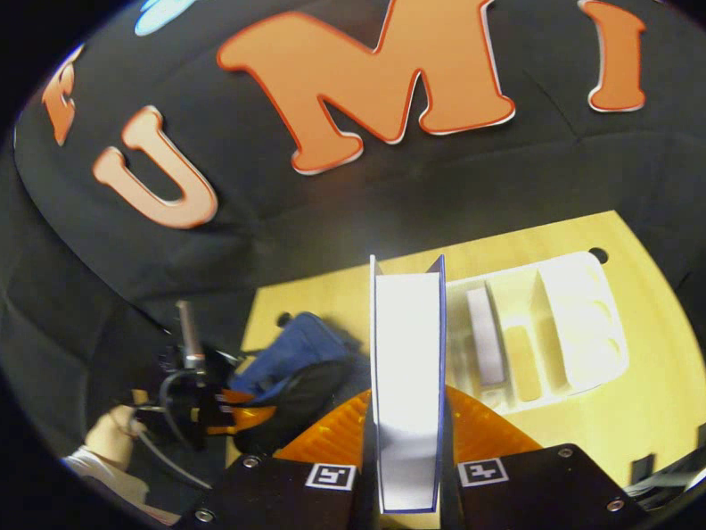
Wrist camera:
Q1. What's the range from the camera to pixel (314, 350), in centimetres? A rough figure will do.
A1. 58 cm

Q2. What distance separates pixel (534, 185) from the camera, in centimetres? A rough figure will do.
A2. 49 cm

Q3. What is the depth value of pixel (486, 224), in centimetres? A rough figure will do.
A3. 61 cm

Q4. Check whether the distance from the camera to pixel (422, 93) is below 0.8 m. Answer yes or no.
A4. Yes

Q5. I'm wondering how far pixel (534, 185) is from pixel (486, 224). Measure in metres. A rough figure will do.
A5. 0.16 m

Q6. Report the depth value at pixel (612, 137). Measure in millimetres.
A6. 341 mm

